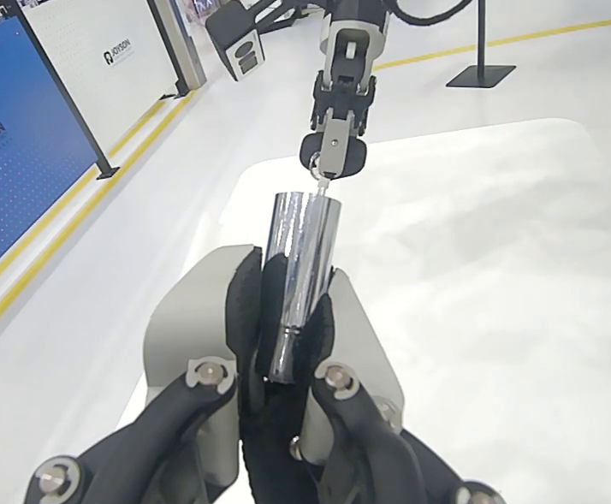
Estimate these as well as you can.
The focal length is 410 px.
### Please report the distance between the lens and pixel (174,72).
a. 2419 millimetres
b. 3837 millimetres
b

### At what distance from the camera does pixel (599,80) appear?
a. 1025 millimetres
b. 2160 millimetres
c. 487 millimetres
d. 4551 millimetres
b

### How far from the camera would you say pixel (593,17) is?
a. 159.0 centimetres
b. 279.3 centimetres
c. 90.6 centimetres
b

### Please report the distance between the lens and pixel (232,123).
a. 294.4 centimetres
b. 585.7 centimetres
a

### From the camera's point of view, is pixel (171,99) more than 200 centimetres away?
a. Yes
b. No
a

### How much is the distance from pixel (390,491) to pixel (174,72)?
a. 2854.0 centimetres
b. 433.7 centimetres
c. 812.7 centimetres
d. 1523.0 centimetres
b

